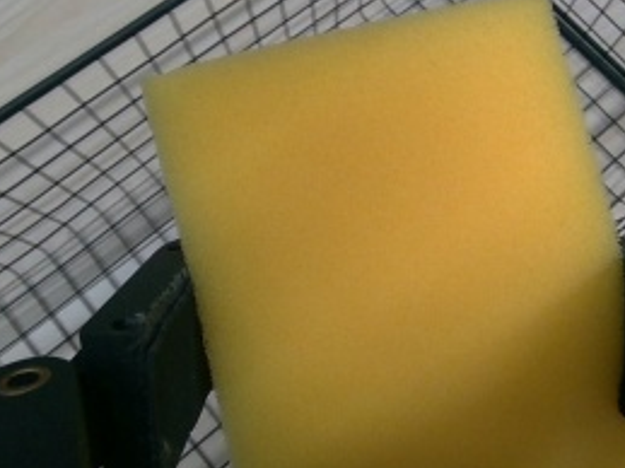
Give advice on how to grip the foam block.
Grip it gently by its opposite sides, since foam squashes easily under pressure.
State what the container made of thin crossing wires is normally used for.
It is normally used for holding or carrying items.
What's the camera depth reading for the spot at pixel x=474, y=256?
It's about 7.7 cm away.
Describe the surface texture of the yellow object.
It has a soft-looking, finely porous foam texture.
